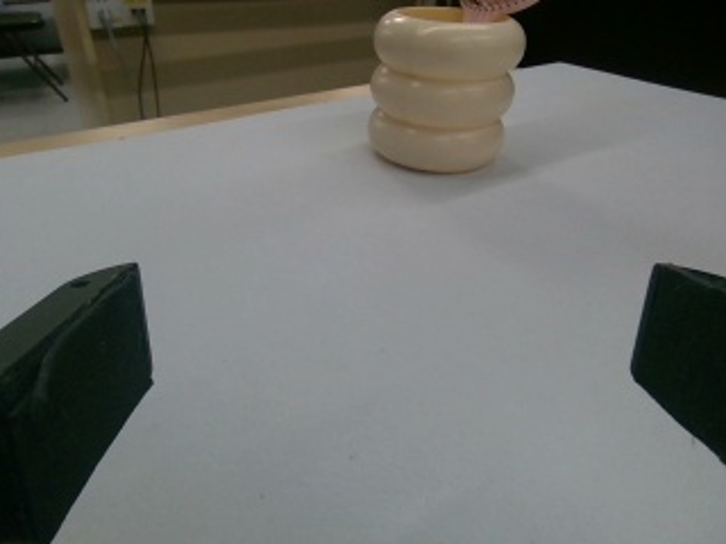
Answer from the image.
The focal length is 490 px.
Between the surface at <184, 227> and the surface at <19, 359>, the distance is 23.3 cm.
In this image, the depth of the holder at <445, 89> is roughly 32.5 cm.
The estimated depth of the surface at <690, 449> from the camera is 17.6 cm.
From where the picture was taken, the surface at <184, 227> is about 27.9 cm away.
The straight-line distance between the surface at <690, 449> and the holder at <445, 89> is 24.3 cm.
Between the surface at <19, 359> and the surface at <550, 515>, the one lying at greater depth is the surface at <550, 515>.
